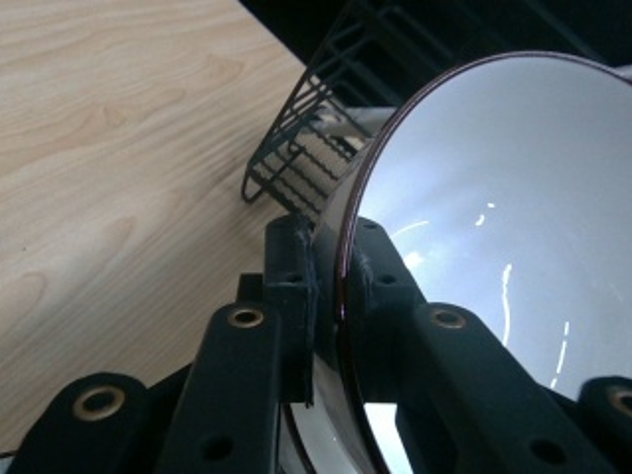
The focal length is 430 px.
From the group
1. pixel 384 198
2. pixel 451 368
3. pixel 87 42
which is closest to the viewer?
pixel 451 368

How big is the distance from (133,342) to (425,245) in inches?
5.09

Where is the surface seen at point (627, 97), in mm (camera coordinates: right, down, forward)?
(94, -42, 137)

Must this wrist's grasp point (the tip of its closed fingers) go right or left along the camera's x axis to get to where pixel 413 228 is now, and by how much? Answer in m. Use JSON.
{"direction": "right", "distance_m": 0.037}

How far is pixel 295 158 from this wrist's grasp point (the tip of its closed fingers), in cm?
17.9

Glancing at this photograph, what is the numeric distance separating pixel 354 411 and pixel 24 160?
20.2 cm

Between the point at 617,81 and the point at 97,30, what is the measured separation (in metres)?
0.279

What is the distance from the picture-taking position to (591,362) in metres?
0.171

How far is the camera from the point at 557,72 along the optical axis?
12.9cm

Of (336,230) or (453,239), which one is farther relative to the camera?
(453,239)

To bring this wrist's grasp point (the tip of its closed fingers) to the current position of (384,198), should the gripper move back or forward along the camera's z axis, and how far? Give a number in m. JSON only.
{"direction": "forward", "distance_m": 0.039}

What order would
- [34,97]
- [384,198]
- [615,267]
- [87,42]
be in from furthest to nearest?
[87,42] → [34,97] → [615,267] → [384,198]

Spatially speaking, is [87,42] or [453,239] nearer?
[453,239]

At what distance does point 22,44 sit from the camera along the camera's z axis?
23.0cm

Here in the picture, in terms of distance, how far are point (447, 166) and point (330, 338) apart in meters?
0.097

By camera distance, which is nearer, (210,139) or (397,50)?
(397,50)

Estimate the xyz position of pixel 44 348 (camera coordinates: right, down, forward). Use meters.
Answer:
(-0.108, 0.044, 0.161)

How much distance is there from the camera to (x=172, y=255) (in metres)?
0.212

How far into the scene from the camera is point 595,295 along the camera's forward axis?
0.175 meters

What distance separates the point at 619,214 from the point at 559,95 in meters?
0.061

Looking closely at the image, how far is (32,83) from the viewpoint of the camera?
0.722 ft

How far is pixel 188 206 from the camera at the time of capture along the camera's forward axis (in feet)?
0.761

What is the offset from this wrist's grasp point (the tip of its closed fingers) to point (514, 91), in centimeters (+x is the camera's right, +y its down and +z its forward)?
(5.9, -5.1, 2.0)

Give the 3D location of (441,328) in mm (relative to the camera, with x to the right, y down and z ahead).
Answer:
(20, 15, 70)

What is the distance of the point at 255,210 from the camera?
0.257 metres

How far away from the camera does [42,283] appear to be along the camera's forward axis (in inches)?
6.80
